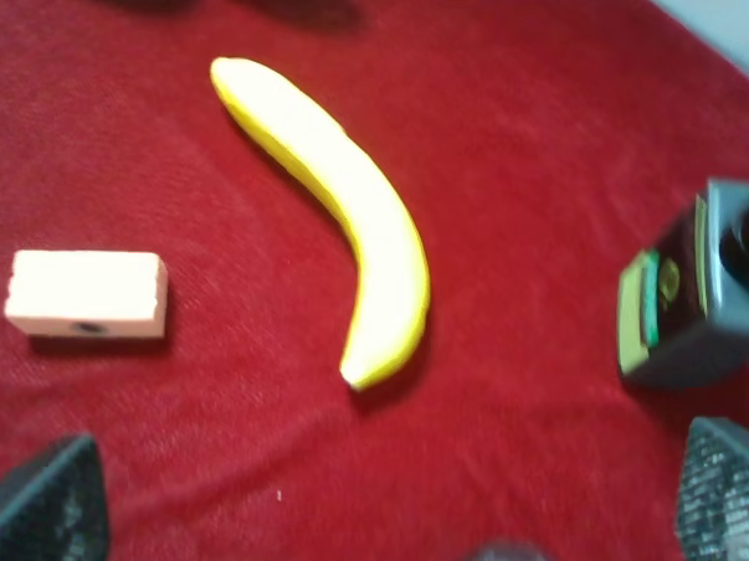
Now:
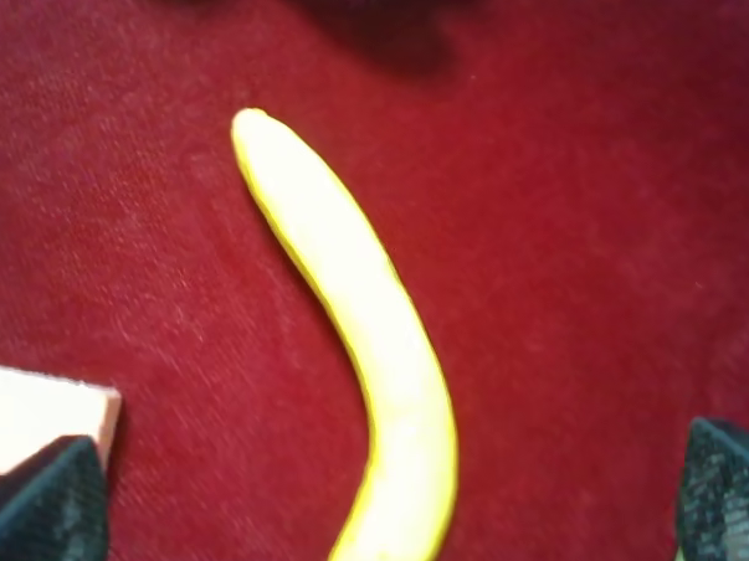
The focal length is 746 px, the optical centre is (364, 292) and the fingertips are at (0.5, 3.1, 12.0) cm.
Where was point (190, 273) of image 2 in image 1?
[201, 186]
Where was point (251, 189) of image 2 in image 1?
[235, 112]
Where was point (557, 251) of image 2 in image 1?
[469, 123]
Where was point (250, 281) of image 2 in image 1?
[247, 184]
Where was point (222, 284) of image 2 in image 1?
[227, 190]
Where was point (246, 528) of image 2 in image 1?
[279, 352]
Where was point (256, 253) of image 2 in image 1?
[248, 166]
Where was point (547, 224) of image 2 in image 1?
[457, 107]
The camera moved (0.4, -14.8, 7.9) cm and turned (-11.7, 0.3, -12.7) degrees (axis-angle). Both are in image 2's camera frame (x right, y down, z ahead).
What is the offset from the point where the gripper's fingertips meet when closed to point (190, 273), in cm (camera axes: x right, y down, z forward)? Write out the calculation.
Same point in image 1: (201, 186)
Lens distortion: small
With the camera's turn undone = (201, 186) rotated by (11.7, -0.3, 12.7) degrees = (234, -12)
Parallax in y = -12 − 273 = -285 px
Pixels from centre = -12 − 292 = -304 px
Depth = (focal length × move down − pixels from centre × move ahead) ÷ parallax = (746 × (-14.8) − (-304) × 7.9) ÷ (-285) = (-11040.8 − (-2401.6)) ÷ (-285) = -8639.2 ÷ (-285) = 30.3 cm
Right of the camera = (x − centre x) × depth ÷ focal length = (190 − 364) × 30.3 ÷ 746 = -7.1 cm
Down from the camera = (y − centre y) × depth ÷ focal length = (273 − 292) × 30.3 ÷ 746 = -0.8 cm
From the fingertips = (right, down, depth) − fingertips = (-7.1, -0.8, 30.3) − (0.5, 3.1, 12.0) = (-7.6, -3.9, 18.3) cm
If I closed now, would that point be between the fingertips? no
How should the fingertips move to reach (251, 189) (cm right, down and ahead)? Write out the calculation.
Same point in image 1: (235, 112)
Lens distortion: small
With the camera's turn undone = (235, 112) rotated by (11.7, -0.3, 12.7) degrees = (285, -86)
Parallax in y = -86 − 189 = -275 px
Pixels from centre = -86 − 292 = -378 px
Depth = (focal length × move down − pixels from centre × move ahead) ÷ parallax = (746 × (-14.8) − (-378) × 7.9) ÷ (-275) = (-11040.8 − (-2986.2)) ÷ (-275) = -8054.6 ÷ (-275) = 29.3 cm
Right of the camera = (x − centre x) × depth ÷ focal length = (251 − 364) × 29.3 ÷ 746 = -4.4 cm
Down from the camera = (y − centre y) × depth ÷ focal length = (189 − 292) × 29.3 ÷ 746 = -4.0 cm
From the fingertips = (right, down, depth) − fingertips = (-4.4, -4.0, 29.3) − (0.5, 3.1, 12.0) = (-4.9, -7.1, 17.3) cm
If I closed now, would that point be between the fingertips? no
